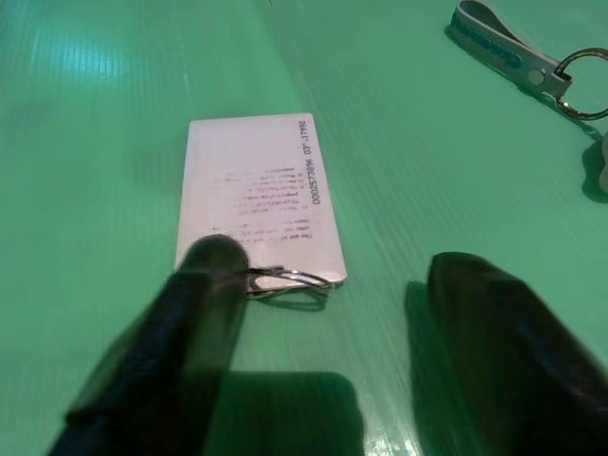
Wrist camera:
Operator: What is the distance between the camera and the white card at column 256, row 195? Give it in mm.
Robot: That's 129 mm.
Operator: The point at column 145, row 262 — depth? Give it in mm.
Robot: The camera is 118 mm from the point at column 145, row 262.
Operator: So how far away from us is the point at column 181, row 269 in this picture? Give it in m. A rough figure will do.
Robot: It's 0.09 m away.
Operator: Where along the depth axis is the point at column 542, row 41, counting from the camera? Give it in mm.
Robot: The point at column 542, row 41 sits about 189 mm away.
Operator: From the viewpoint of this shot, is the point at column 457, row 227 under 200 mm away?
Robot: Yes
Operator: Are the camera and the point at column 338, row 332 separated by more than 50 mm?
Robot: Yes
